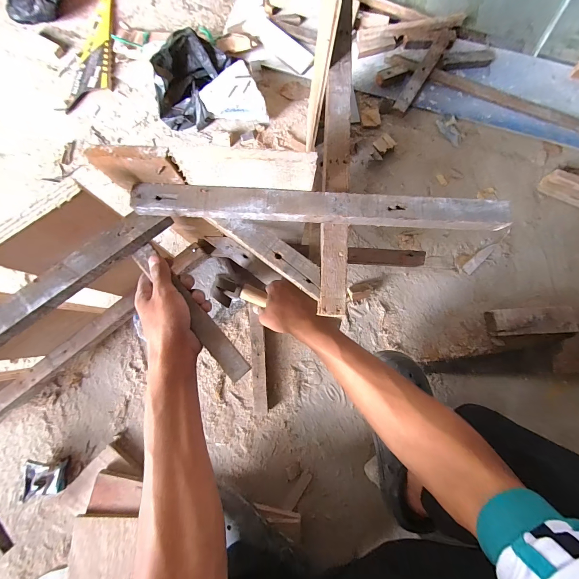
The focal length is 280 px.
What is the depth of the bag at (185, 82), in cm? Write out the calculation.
Edge pixels: (188, 27), (188, 129)
Real size ≈ 23.5 cm
Apparent size = 129 − 27 = 102 px
Distance = focal length × real size / apparent size = 280 × 23.5 / 102 = 64.5 cm
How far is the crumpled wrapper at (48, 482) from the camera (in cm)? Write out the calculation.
Edge pixels: (23, 479), (66, 479)
Real size ≈ 8.1 cm
Apparent size = 66 − 23 = 43 px
Distance = focal length × real size / apparent size = 280 × 8.1 / 43 = 52.7 cm
